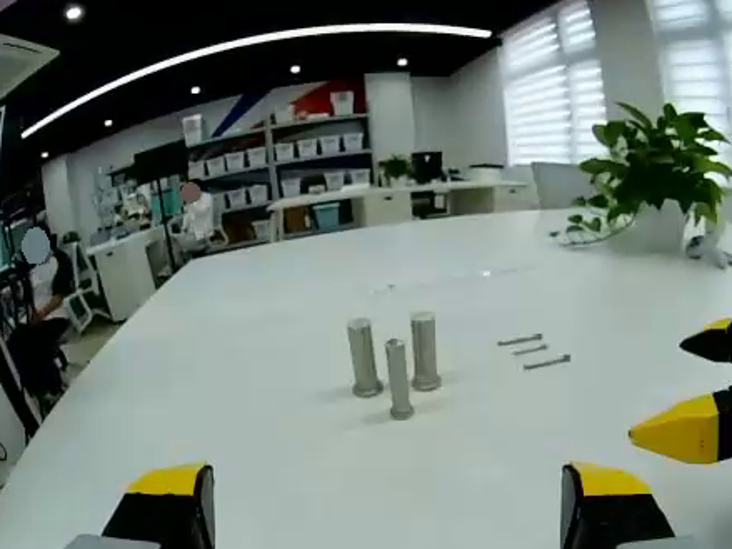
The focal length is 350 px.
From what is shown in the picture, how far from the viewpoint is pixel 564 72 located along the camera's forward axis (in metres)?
2.761

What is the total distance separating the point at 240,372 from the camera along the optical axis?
34.3cm

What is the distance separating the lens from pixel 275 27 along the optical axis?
11.309 ft

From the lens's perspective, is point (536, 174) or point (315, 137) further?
point (315, 137)

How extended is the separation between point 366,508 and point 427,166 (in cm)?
377.5

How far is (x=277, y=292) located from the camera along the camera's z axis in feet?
1.945

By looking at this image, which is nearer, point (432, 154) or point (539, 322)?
point (539, 322)

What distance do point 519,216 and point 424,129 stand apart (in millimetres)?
4803

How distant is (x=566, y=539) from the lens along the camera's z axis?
2.55 inches

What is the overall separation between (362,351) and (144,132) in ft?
20.734

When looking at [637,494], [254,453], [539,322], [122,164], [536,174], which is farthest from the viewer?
[122,164]

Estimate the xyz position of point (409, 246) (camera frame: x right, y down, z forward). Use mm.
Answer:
(100, -66, 812)

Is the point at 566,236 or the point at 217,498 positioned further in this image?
the point at 566,236

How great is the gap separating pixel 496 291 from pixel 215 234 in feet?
13.177

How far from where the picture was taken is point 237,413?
276mm

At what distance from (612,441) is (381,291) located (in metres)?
0.392

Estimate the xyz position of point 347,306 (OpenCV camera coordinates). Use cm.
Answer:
(-2.5, 4.4, 49.0)

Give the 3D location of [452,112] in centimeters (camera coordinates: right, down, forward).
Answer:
(143.4, -279.1, 544.9)

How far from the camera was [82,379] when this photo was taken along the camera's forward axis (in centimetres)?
35.0

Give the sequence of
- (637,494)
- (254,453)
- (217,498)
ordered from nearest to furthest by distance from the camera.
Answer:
1. (637,494)
2. (217,498)
3. (254,453)

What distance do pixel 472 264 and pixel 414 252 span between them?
0.503 feet

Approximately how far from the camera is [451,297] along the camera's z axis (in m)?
0.478

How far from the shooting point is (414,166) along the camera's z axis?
357.1 centimetres
